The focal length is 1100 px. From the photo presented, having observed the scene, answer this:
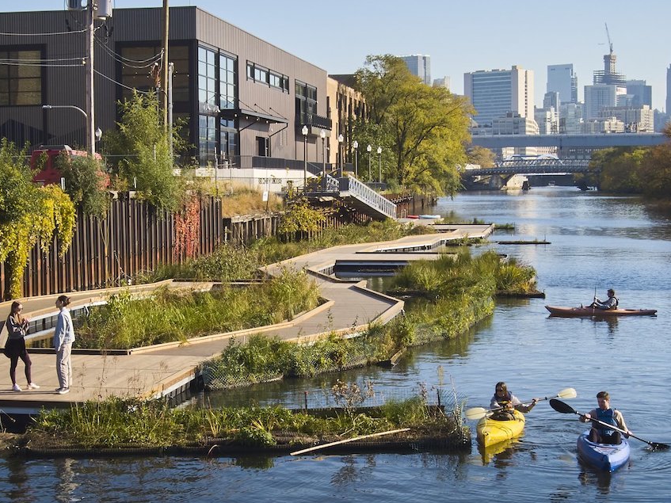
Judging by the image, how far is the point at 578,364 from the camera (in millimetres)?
29525

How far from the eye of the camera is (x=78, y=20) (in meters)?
64.1

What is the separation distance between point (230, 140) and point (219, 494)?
59.6 m

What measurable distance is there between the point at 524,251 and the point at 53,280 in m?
38.9

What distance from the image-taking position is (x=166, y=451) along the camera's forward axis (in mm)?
19196

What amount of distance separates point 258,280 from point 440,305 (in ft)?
21.7

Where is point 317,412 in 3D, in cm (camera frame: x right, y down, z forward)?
(-35, 307, 2107)

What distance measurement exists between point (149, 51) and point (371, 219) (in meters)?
20.2

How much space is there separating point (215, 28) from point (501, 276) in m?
32.3

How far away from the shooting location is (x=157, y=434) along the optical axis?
1933 cm

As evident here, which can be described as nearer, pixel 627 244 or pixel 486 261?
pixel 486 261

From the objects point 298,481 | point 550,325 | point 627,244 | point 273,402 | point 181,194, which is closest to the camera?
point 298,481

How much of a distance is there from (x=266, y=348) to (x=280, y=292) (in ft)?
25.8

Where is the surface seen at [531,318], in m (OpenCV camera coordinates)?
(6.82, 2.34, 38.80)

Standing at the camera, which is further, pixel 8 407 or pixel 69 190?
pixel 69 190

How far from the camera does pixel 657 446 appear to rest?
69.2 ft

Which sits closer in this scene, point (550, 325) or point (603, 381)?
point (603, 381)

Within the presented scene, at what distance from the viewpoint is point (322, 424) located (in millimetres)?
20157

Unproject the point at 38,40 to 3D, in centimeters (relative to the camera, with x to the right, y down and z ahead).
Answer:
(-1808, -1282, 6565)

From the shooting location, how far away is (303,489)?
1785 centimetres

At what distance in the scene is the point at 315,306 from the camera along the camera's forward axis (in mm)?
33738

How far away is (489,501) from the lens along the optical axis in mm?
17616

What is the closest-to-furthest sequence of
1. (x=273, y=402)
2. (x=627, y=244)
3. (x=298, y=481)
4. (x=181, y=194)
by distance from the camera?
(x=298, y=481) → (x=273, y=402) → (x=181, y=194) → (x=627, y=244)
